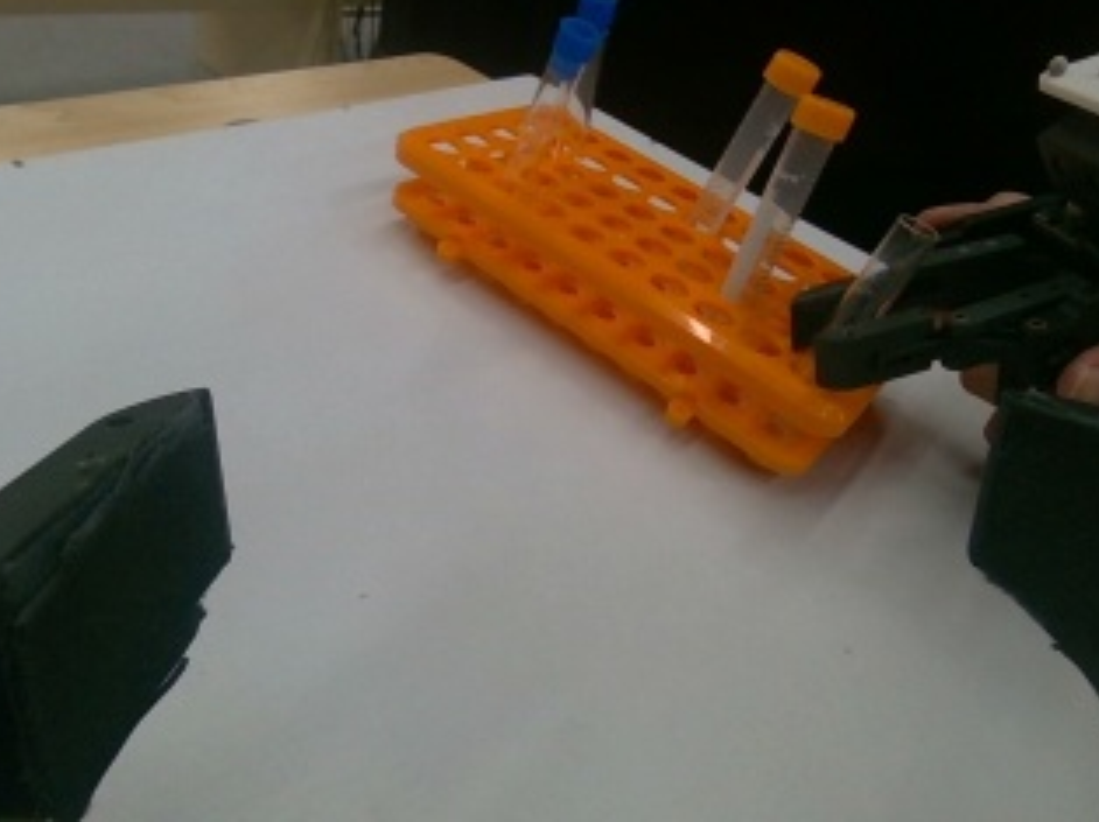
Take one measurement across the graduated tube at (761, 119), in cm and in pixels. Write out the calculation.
Physical size ≈ 8.3 cm
Endpoints: (694, 220), (803, 57)
Size in pixels = √((803 - 694)² + (220 - 57)²) = 196 px
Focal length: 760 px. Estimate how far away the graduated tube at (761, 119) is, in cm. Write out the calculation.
Distance from the camera = focal length · physical size / size in pixels = 760 · 8.3 / 196 = 32.2 cm
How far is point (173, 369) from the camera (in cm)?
28.3
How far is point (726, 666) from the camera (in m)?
0.243
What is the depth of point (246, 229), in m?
0.363
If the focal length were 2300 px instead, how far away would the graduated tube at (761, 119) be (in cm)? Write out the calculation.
Distance from the camera = focal length · physical size / size in pixels = 2300 · 8.3 / 196 = 97.4 cm
